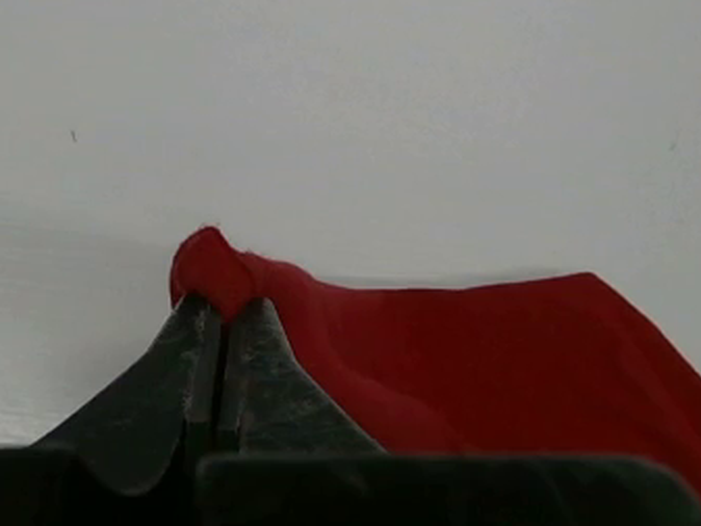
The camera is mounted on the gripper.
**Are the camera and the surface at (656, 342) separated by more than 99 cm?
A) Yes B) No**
B)

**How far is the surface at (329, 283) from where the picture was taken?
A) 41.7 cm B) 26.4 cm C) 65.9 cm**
A)

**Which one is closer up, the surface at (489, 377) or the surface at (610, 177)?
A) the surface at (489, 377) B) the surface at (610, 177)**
A)

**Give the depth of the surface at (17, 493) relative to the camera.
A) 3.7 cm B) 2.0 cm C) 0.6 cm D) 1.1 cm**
A)

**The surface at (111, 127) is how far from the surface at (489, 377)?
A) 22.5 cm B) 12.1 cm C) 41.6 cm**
A)

